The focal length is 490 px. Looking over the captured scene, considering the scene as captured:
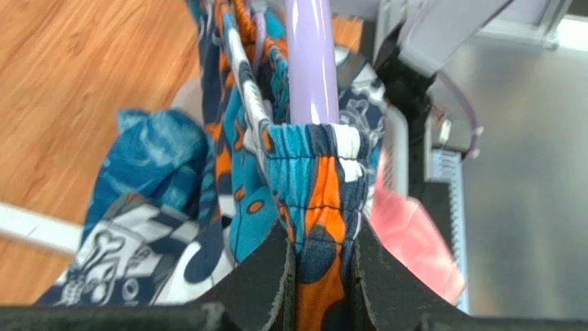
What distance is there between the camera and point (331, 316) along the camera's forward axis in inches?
4.13

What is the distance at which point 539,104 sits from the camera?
0.721 m

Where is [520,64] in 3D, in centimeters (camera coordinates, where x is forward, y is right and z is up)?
(77.4, 37.0, 16.4)

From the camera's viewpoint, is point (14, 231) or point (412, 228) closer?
point (412, 228)

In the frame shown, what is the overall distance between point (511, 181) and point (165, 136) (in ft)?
1.436

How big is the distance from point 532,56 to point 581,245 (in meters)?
0.355

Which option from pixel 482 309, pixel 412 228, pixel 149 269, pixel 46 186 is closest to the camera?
pixel 149 269

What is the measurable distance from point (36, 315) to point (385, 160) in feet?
1.714

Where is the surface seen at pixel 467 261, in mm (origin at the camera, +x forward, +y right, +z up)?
(558, 201, -111)

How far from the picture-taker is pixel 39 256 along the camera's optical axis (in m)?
0.560

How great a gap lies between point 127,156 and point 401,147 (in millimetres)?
291

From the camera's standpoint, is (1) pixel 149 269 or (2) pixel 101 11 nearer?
(1) pixel 149 269

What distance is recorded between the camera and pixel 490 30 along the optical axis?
0.819 meters

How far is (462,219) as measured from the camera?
0.593m

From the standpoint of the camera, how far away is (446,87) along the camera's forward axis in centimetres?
73.1

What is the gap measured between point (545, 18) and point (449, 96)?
0.892ft

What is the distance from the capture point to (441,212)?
0.598m

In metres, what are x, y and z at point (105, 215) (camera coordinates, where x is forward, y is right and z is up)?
(0.434, -0.160, -0.043)

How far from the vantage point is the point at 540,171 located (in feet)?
2.106

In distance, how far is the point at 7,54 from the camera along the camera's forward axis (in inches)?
29.80

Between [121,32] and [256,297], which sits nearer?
[256,297]

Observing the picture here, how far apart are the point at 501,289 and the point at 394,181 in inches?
6.99

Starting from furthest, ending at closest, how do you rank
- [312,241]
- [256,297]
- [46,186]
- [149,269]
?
[46,186], [149,269], [312,241], [256,297]
